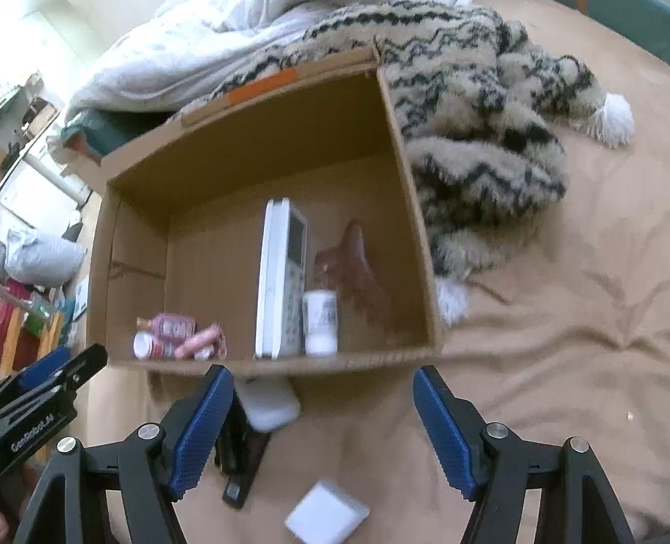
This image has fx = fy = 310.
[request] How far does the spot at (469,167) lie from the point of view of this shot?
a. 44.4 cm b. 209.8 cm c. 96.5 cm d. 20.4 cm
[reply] d
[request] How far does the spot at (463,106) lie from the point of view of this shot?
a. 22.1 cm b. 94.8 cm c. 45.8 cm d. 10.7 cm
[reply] a
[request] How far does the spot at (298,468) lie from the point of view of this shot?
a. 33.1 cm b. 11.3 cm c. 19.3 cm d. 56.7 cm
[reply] c
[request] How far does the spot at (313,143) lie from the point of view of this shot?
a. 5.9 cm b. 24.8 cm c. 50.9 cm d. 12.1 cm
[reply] b
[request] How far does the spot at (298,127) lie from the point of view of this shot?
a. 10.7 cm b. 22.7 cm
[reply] b
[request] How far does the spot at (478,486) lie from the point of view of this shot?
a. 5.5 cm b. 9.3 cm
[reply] a
